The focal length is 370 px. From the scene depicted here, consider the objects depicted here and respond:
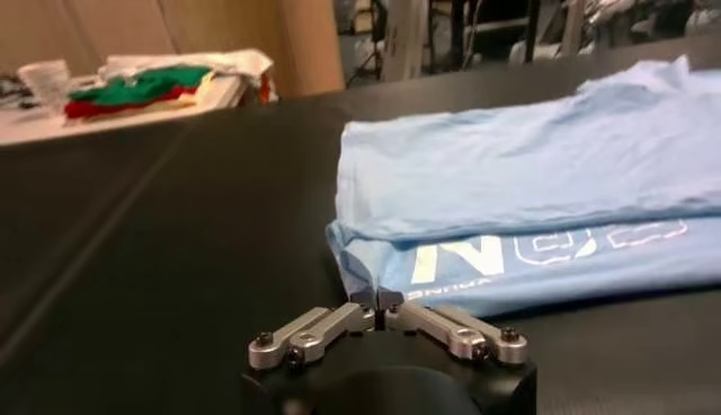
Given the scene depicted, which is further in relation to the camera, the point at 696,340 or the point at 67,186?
the point at 67,186

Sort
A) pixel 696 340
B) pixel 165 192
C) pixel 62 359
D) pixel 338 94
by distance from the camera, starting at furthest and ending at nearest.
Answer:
1. pixel 338 94
2. pixel 165 192
3. pixel 62 359
4. pixel 696 340

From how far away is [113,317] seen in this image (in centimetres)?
26.3

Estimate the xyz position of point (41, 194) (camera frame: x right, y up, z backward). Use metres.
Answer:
(-0.389, 0.017, -0.445)

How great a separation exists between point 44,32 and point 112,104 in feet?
4.724

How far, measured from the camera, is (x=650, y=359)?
0.193 meters

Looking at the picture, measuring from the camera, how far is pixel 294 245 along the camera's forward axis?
0.306m

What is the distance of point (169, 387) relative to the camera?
0.698 feet

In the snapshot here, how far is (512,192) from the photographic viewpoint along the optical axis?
307 mm

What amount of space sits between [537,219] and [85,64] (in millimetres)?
2137

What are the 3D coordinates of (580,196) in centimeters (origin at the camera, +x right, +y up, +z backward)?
(17.5, 1.0, -29.3)

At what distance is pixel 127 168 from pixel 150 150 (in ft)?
0.158

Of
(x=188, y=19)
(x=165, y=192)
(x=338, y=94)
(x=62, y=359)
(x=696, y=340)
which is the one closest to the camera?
(x=696, y=340)

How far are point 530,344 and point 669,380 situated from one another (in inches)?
2.52

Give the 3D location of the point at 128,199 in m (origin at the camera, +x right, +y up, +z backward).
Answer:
(-0.257, 0.011, -0.407)

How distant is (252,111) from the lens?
596 mm

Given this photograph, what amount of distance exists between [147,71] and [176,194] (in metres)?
0.505

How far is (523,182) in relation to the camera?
0.319m

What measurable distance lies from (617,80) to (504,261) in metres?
0.342

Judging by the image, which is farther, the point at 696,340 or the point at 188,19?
the point at 188,19

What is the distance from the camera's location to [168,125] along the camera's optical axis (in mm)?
590

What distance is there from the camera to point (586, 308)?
0.238 m

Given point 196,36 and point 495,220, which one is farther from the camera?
point 196,36
